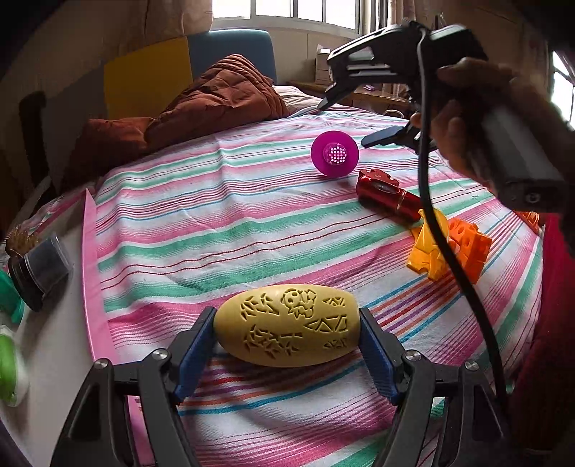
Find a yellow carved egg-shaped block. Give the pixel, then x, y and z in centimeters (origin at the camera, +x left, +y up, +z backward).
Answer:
(286, 331), at (0.0, -3.5, -9.3)

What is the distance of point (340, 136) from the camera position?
0.739 ft

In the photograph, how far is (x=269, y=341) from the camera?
9.2 cm

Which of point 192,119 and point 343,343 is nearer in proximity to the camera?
point 343,343

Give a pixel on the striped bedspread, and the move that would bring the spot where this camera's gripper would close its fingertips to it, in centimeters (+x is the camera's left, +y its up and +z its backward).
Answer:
[215,222], offset (6.1, 6.0, -5.5)

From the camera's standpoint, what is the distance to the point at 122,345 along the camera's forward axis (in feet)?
0.328

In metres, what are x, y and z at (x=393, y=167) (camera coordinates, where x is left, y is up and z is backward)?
(-0.155, 0.121, -0.275)

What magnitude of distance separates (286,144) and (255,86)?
24.5cm

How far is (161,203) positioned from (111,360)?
16.8cm

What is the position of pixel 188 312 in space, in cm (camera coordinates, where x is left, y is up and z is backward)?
(5.8, -3.7, -12.0)

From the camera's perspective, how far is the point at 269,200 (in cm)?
20.8

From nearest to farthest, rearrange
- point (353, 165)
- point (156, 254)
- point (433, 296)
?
point (433, 296)
point (156, 254)
point (353, 165)

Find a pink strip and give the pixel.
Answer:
(92,258)

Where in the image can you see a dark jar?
(39,269)

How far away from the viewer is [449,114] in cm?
8.9

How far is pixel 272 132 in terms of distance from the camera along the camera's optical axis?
345 mm

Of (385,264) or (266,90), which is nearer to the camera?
(385,264)

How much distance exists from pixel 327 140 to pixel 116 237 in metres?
0.246

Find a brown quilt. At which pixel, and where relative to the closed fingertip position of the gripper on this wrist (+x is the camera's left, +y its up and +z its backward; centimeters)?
(201, 104), offset (15.5, 30.7, -19.1)

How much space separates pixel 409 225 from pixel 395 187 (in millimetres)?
38

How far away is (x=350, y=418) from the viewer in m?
0.081

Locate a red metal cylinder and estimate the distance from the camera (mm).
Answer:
(386, 197), 190 mm

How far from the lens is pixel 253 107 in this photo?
0.378 m
